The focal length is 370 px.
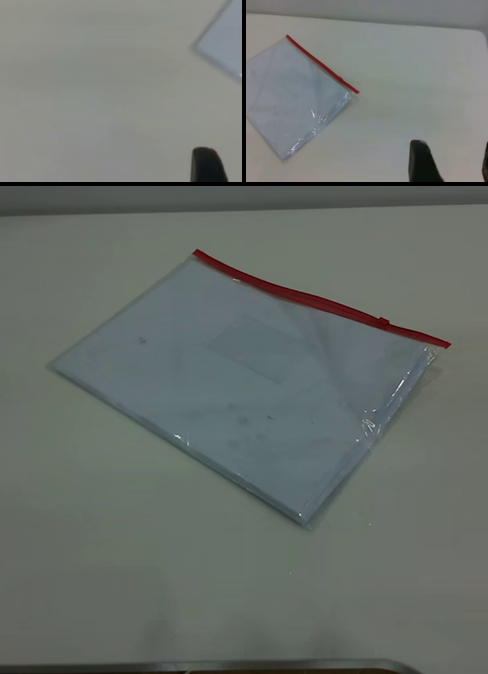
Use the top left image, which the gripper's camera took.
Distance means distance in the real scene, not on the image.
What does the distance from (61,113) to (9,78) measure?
93mm

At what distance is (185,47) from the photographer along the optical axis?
1.948 feet

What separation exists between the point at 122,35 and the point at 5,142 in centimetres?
23.6

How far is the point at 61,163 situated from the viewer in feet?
1.686

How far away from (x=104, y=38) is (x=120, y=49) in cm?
3.1

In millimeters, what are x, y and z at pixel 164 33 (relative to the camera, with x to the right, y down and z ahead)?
(70, -93, 602)

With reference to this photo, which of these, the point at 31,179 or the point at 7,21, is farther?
the point at 7,21

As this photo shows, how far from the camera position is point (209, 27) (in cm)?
61.0

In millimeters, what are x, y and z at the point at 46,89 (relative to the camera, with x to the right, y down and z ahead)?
(-109, -2, 554)

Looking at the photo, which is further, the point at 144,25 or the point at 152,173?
the point at 144,25

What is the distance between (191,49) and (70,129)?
22.9cm

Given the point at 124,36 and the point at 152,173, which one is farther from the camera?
the point at 124,36

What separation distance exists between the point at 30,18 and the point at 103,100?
179 millimetres

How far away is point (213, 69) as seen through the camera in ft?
1.908

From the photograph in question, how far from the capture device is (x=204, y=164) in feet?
0.362

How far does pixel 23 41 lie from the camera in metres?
0.582

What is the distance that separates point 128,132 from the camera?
1.758 ft

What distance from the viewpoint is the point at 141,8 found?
618mm

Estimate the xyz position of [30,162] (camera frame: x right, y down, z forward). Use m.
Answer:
(-0.122, 0.096, 0.512)

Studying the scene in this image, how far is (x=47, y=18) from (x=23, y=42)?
57 millimetres

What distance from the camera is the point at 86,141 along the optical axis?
0.528 meters
